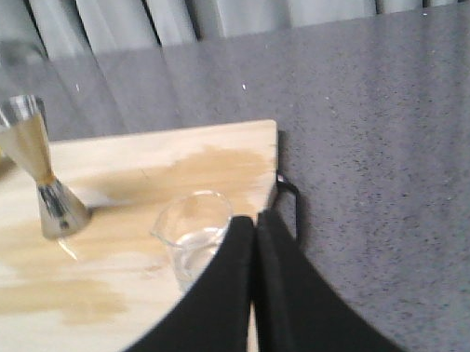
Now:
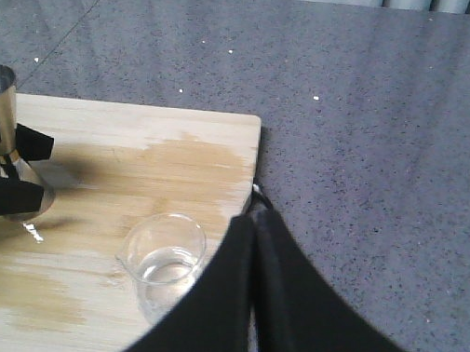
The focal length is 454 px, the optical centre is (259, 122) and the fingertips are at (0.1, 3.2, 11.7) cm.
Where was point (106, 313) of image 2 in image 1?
[147, 300]
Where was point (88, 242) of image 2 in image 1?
[126, 245]
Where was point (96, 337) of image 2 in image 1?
[139, 321]
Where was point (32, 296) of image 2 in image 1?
[76, 296]
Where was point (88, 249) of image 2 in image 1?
[126, 250]
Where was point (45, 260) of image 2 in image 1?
[86, 266]
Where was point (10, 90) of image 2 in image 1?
[39, 112]
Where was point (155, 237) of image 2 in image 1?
[190, 221]
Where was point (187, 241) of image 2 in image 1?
[221, 222]
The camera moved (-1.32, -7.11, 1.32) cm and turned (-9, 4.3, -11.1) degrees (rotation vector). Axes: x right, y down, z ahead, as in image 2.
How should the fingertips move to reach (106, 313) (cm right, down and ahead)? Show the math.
Same point in image 1: (147, 300)
Lens distortion: small
Corrected for the turn = (147, 300) rotated by (9, -4.3, 11.1) degrees = (91, 198)
Shift in y = 198 - 313 = -115 px
Pixels from centre = 198 - 122 = 76 px
Depth = (focal length * move down - pixels from centre * move ahead) / shift = (454 * (-7.11) - 76 * 1.32) / (-115) = (-3227.94 - 100.32) / (-115) = -3328.26 / (-115) = 28.9 cm
Right of the camera: about -9.7 cm
Down from the camera: about 12.0 cm
From the fingertips = (right, down, depth) - fingertips = (-9.7, 12.0, 28.9) - (0.1, 3.2, 11.7) = (-9.8, 8.8, 17.2) cm
Is that point where the fingertips would close? no
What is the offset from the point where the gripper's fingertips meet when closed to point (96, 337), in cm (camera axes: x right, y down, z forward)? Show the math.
Same point in image 1: (139, 321)
Lens distortion: small
Corrected for the turn = (139, 321) rotated by (9, -4.3, 11.1) degrees = (80, 216)
Shift in y = 216 - 337 = -121 px
Pixels from centre = 216 - 122 = 94 px
Depth = (focal length * move down - pixels from centre * move ahead) / shift = (454 * (-7.11) - 94 * 1.32) / (-121) = (-3227.94 - 124.08) / (-121) = -3352.02 / (-121) = 27.7 cm
Right of the camera: about -9.8 cm
Down from the camera: about 12.9 cm
From the fingertips = (right, down, depth) - fingertips = (-9.8, 12.9, 27.7) - (0.1, 3.2, 11.7) = (-9.9, 9.7, 16.0) cm
Is that point where the fingertips would close? no
